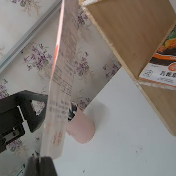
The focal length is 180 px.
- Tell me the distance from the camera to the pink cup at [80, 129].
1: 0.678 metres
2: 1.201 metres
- 1
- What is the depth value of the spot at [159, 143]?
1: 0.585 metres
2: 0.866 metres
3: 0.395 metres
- 1
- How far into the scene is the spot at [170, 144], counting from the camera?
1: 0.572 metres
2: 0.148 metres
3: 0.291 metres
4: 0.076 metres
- 1
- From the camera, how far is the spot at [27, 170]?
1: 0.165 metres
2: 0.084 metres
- 2
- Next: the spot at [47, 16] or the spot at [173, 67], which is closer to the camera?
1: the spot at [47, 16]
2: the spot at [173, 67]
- 2
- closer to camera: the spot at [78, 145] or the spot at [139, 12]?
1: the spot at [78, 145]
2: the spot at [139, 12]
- 2
